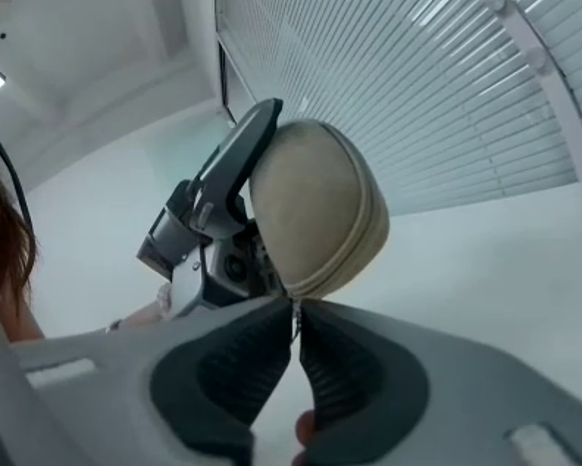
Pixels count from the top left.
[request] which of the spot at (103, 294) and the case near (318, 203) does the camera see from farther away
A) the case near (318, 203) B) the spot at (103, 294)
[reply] B) the spot at (103, 294)
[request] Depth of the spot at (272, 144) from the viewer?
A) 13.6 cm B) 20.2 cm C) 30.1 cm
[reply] A) 13.6 cm
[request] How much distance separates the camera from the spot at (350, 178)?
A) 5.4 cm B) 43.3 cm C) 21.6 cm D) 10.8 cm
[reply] D) 10.8 cm
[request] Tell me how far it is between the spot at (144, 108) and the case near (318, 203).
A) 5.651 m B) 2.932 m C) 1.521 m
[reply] B) 2.932 m
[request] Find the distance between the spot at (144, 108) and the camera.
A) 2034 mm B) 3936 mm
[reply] A) 2034 mm
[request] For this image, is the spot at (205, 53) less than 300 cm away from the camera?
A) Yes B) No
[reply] A) Yes
